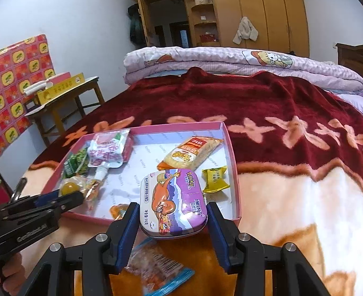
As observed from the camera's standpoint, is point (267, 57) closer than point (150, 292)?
No

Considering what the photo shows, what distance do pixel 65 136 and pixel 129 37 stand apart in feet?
8.835

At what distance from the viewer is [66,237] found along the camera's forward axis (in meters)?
0.151

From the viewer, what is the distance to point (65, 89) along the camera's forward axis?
38.32 inches

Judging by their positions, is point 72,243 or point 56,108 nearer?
point 72,243

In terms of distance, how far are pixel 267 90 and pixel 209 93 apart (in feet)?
0.772

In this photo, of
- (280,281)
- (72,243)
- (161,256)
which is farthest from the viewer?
(72,243)

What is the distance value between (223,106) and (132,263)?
402mm

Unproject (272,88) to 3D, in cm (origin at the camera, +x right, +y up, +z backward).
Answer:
(36.2, 24.3, -55.1)

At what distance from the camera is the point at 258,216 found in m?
0.157

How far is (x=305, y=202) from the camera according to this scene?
0.151 meters

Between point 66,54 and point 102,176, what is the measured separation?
176.9cm

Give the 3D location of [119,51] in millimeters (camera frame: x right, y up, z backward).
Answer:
(-917, 1499, -2080)

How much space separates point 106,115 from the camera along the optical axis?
18.95 inches

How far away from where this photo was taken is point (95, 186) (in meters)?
0.194

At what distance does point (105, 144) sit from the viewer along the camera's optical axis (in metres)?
0.251

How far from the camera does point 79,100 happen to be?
1.412 m

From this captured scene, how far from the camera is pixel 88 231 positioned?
16.0cm

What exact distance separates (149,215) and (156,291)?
7.3 centimetres

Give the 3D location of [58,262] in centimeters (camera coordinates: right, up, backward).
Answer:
(-5.5, -4.9, -4.4)

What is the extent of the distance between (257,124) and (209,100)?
18.7cm

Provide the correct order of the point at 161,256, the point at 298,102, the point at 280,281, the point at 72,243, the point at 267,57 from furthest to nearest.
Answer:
the point at 267,57, the point at 298,102, the point at 72,243, the point at 161,256, the point at 280,281

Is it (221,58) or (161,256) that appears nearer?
(161,256)
